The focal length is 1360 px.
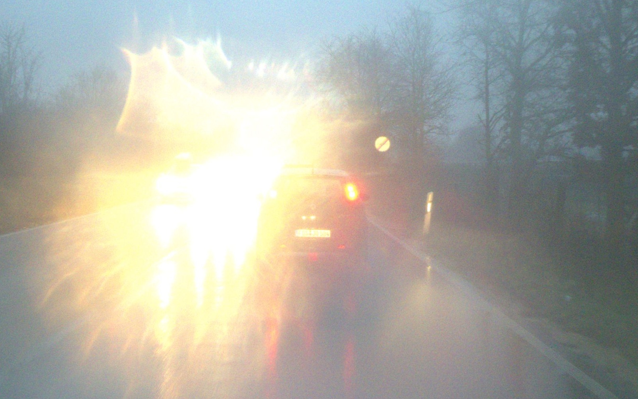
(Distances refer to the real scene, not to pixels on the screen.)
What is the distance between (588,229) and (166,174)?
69.5 feet

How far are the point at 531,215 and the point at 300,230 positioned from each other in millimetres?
20402

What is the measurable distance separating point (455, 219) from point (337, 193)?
33.8 feet

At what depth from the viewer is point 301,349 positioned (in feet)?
63.3

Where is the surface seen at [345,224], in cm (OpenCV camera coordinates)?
(38, 34, 1917)

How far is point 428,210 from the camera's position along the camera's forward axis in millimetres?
29185

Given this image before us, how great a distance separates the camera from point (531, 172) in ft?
126

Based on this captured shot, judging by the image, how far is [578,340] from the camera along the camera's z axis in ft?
40.5

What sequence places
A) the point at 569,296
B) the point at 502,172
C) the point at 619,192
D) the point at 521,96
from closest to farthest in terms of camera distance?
the point at 569,296
the point at 619,192
the point at 521,96
the point at 502,172

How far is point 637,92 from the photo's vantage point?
27241 mm

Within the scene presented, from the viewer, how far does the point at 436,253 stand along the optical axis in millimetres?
29261

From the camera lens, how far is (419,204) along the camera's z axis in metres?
29.1

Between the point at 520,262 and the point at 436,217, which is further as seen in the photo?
the point at 436,217

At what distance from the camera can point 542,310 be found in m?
14.2

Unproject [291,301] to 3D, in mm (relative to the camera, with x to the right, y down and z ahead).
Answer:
(-393, 1426, 19157)

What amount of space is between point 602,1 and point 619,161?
328cm

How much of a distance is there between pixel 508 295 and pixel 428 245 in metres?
12.5

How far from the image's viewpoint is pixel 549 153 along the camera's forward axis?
37.9m

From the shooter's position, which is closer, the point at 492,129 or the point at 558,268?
the point at 558,268

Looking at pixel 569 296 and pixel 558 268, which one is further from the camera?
pixel 558 268

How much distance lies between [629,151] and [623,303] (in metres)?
13.0

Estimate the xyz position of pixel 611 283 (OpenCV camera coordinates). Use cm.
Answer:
(359, 102, 1672)

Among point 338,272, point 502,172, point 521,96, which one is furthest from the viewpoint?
point 502,172
